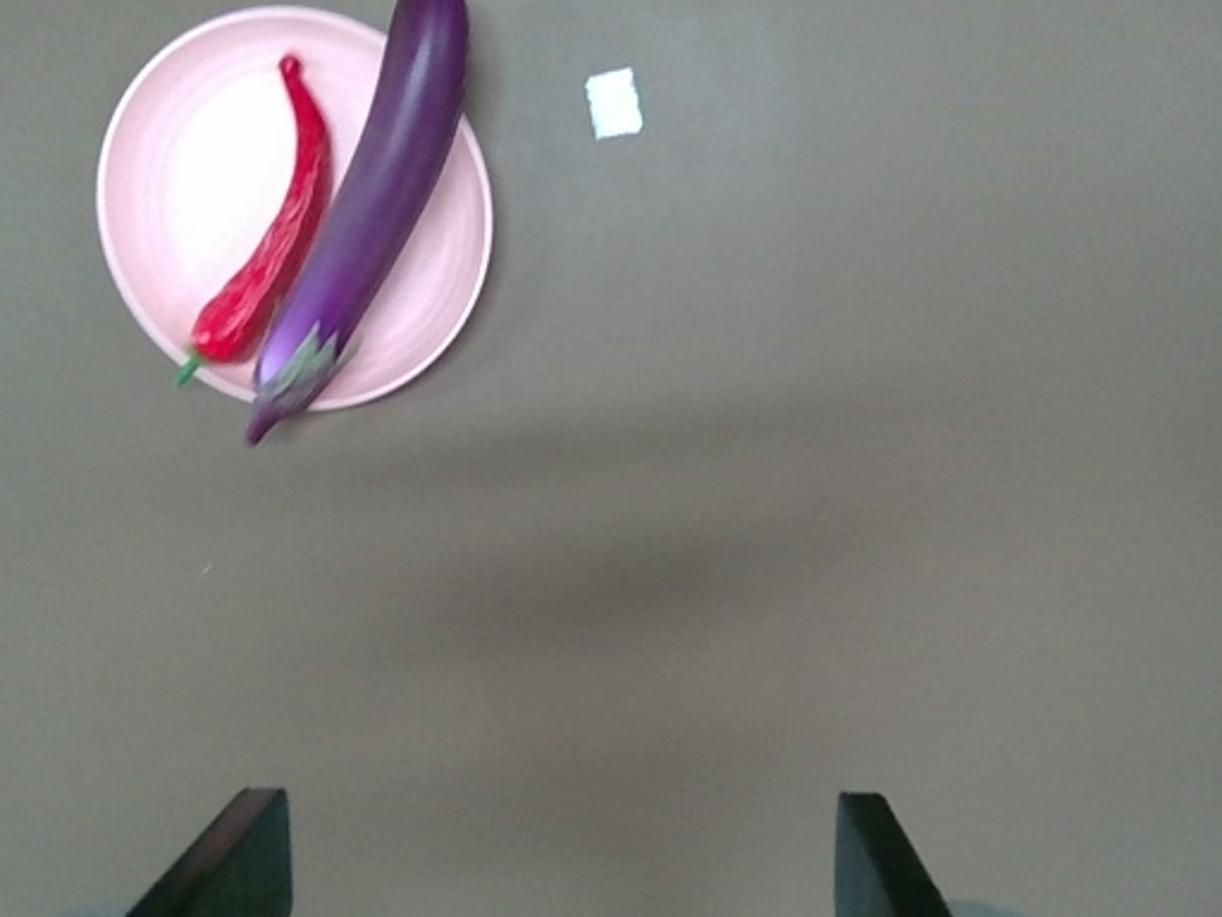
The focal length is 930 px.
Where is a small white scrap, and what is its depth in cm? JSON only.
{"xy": [616, 101], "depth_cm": 48.7}
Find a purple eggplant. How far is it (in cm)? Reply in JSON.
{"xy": [375, 187], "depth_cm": 43.6}
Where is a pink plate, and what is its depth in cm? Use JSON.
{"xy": [213, 168], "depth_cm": 48.1}
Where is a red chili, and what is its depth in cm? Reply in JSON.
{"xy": [275, 237], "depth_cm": 46.8}
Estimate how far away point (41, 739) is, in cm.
54.7
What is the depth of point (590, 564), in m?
0.539
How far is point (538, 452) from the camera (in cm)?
52.4
